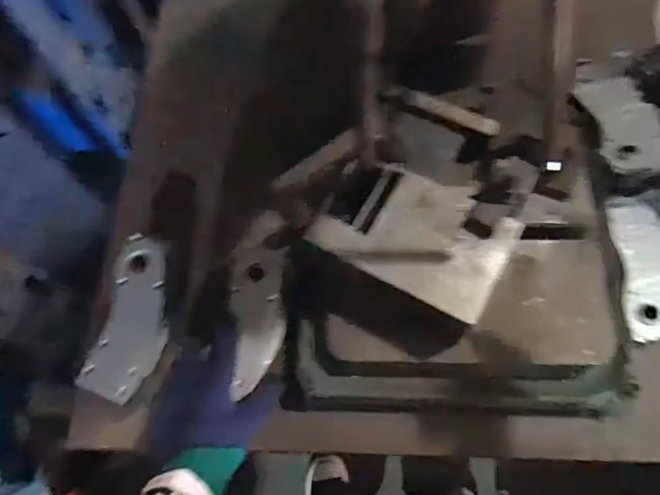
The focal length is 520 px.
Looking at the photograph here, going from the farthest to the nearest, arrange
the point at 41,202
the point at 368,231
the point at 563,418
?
1. the point at 41,202
2. the point at 563,418
3. the point at 368,231

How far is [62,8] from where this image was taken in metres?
0.779

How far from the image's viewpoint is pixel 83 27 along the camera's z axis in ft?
2.691

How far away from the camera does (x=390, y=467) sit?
0.592 metres

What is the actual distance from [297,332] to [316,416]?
9.6 cm

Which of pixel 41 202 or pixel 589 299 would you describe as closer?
pixel 589 299

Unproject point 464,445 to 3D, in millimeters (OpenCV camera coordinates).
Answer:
(156, 230, 594)

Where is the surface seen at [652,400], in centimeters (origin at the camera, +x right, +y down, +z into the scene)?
(35.3, 16.8, 55.1)

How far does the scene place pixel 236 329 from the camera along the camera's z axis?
0.569 m

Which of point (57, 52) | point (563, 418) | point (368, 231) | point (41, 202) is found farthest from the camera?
point (41, 202)

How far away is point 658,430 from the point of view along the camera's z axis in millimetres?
543

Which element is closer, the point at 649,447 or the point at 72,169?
the point at 649,447

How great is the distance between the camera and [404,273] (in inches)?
19.49

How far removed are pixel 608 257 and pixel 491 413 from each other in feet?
0.741

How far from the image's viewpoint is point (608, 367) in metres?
0.553

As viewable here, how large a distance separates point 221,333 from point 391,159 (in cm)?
26.0

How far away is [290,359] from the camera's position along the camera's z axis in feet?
1.919

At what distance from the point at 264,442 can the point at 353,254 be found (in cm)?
22.5

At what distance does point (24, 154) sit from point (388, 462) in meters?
0.770

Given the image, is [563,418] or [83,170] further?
[83,170]

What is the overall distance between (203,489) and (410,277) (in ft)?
0.865

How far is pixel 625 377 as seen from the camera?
1.804 feet

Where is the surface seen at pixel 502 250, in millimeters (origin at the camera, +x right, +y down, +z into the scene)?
(166, 3, 491)
